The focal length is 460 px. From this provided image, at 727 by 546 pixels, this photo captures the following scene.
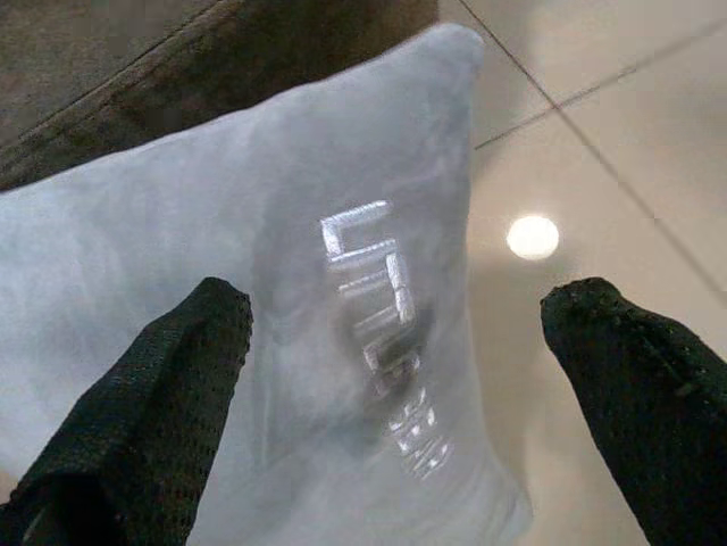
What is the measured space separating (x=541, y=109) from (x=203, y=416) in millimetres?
594

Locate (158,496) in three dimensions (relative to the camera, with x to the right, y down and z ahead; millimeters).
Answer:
(-27, 31, 63)

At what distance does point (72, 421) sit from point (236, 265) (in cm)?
10.0

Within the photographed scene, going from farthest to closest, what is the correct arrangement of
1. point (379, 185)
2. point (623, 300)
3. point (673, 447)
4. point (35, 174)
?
point (35, 174), point (379, 185), point (623, 300), point (673, 447)

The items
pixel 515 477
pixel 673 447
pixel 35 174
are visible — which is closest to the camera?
pixel 673 447

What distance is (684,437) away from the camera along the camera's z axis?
63 mm

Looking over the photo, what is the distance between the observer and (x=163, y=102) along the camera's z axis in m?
0.227

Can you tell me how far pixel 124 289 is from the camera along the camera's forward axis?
16.2 centimetres

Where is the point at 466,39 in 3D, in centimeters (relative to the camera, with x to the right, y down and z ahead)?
(3.9, -8.4, 16.8)

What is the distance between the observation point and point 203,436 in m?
0.075

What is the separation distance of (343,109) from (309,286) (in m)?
0.063

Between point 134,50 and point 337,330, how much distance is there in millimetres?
157

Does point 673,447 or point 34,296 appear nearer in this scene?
point 673,447

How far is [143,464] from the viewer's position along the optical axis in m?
0.060

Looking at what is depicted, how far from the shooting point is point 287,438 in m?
0.191

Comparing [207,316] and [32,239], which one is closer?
[207,316]

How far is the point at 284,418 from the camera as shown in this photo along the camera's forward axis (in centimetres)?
18.5

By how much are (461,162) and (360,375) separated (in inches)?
3.76

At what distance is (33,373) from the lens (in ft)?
0.566

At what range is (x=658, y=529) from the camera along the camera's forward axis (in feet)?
0.226

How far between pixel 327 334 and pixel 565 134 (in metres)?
0.487

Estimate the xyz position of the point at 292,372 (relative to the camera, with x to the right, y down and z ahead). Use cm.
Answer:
(-2.6, 3.9, 17.6)

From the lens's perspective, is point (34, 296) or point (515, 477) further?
point (515, 477)
